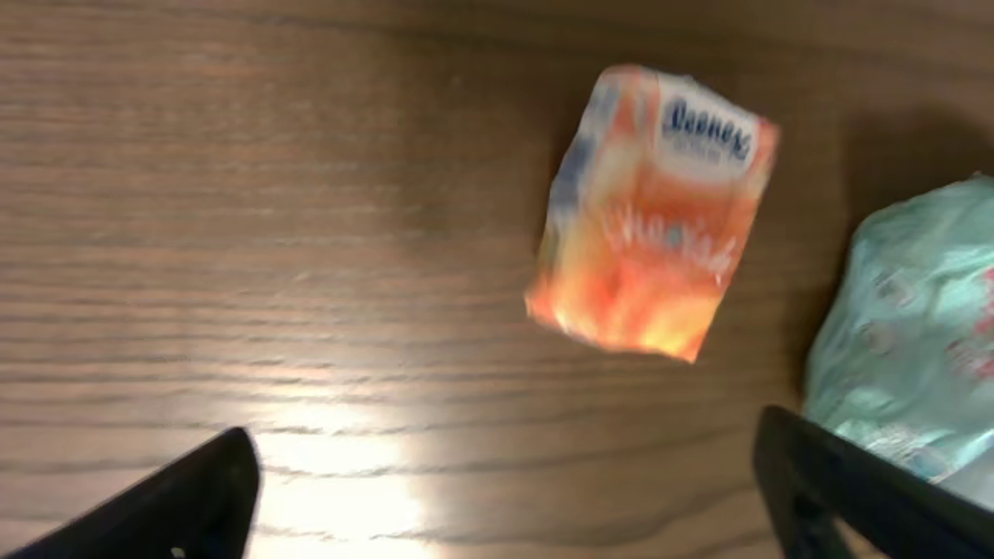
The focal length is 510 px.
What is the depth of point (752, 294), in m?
0.184
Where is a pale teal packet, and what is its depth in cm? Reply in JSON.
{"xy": [910, 342], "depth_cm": 15.3}
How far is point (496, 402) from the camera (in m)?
0.180
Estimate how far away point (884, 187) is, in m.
0.182
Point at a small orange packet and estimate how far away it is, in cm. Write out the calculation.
Location: (653, 211)
Edges: (596, 345), (700, 84)
Apparent span = √((700 - 596)² + (345 - 84)²) = 281 px
True span ≈ 7.8 cm
Distance from the camera = focal length × true span / apparent span = 510 × 7.8 / 281 = 14.2 cm
